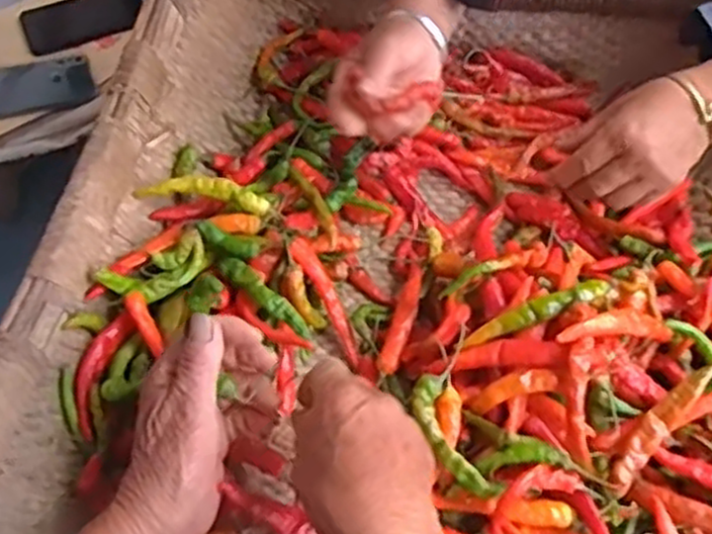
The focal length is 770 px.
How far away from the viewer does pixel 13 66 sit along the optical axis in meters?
0.961

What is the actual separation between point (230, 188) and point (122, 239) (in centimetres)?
9.0

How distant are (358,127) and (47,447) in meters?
0.303

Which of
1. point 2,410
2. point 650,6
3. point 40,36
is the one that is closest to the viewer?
point 2,410

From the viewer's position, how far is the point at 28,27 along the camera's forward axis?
3.193ft

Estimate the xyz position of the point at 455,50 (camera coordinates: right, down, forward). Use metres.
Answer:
(0.098, -0.217, 0.767)

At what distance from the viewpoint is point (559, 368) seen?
0.505 meters

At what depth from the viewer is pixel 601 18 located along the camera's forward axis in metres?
0.761

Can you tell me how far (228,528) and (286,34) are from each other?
0.487 m

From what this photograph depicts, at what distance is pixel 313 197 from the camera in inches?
23.58

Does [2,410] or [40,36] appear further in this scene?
[40,36]

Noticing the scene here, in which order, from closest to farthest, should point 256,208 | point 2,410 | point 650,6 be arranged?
1. point 2,410
2. point 256,208
3. point 650,6

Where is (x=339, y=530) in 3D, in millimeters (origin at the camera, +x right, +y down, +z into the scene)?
(-9, 124, 370)

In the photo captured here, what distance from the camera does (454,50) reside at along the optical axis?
2.516 ft

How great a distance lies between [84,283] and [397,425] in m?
0.242

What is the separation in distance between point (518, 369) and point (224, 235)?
225 millimetres

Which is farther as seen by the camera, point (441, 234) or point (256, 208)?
point (441, 234)

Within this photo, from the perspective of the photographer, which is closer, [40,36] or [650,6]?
[650,6]

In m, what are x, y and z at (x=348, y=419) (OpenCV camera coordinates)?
(-0.005, 0.079, 0.403)

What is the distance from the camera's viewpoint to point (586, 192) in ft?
1.994

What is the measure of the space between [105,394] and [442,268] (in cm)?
27.3

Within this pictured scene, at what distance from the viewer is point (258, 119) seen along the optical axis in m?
0.705

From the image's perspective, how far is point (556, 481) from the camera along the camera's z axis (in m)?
0.499
